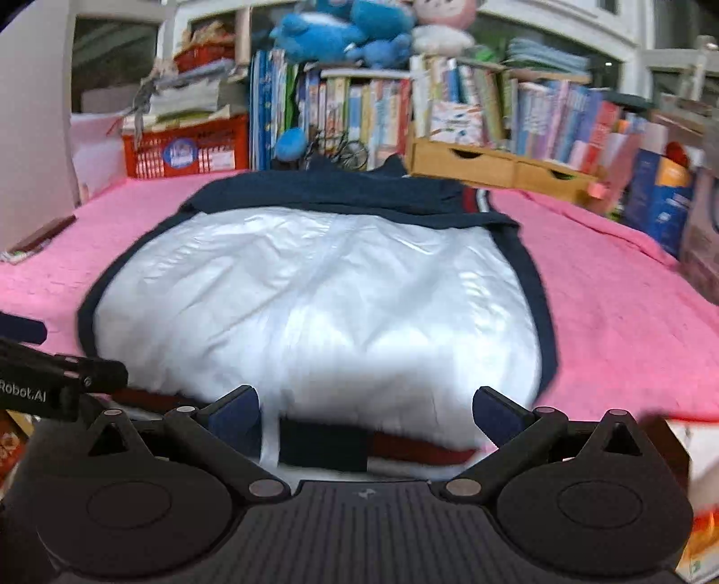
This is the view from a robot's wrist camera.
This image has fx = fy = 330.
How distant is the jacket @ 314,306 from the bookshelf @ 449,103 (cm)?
60.2 cm
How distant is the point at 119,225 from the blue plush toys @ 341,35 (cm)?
57.8 cm
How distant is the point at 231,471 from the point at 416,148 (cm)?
71.0 cm
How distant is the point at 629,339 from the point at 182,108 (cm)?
83.7 cm
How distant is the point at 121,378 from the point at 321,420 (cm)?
13.2 cm
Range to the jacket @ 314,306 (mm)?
228 mm
